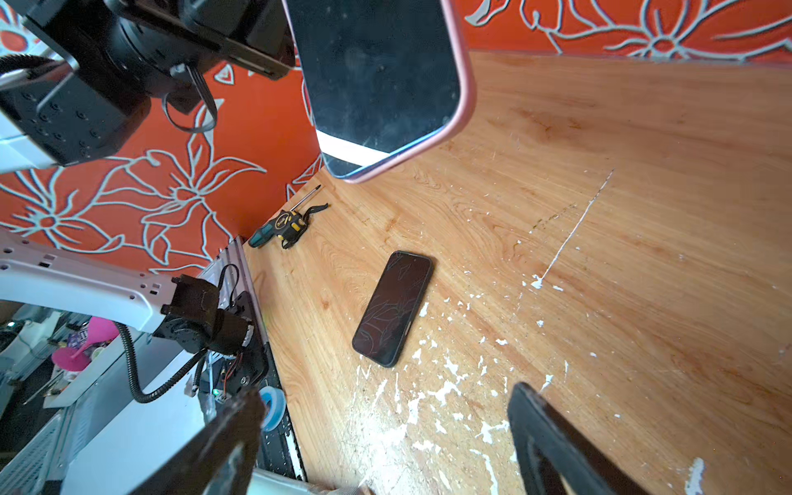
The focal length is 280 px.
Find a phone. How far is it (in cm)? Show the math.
Pixel: (393, 308)
Edges: (370, 359), (418, 254)
Apparent span = √((418 − 370)² + (359 − 254)²) = 115 px
Actual span ≈ 15.1 cm
Depth = focal length × actual span / apparent span = 280 × 15.1 / 115 = 36.8 cm
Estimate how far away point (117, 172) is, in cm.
55.8
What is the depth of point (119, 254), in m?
0.62
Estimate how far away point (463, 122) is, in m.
0.10
